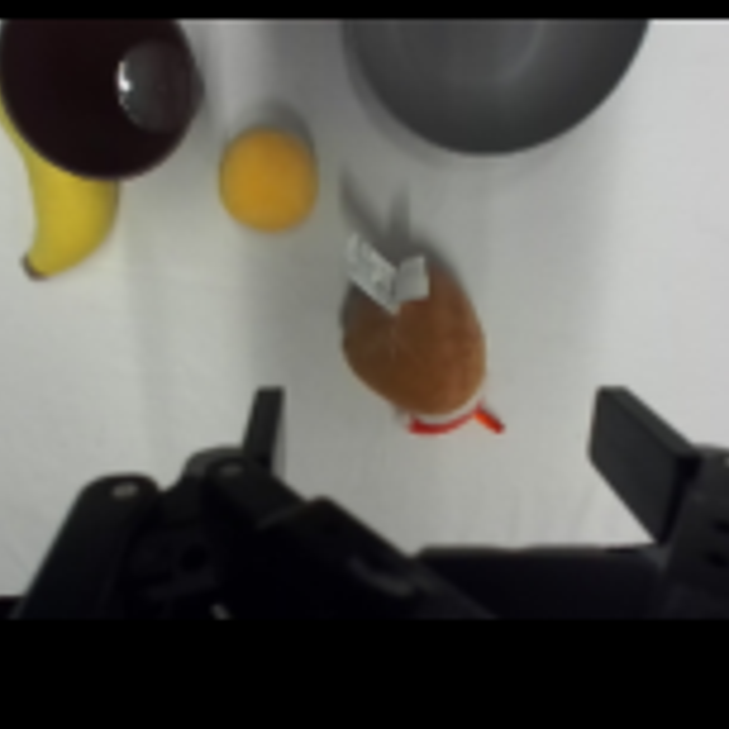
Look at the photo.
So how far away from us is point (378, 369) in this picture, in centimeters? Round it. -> 39 centimeters.
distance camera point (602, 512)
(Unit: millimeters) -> 539 millimeters.
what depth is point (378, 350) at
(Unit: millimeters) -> 385 millimeters.
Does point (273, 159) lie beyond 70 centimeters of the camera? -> No.
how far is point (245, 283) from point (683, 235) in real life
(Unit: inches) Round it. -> 13 inches.
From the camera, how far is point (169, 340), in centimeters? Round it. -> 45 centimeters.
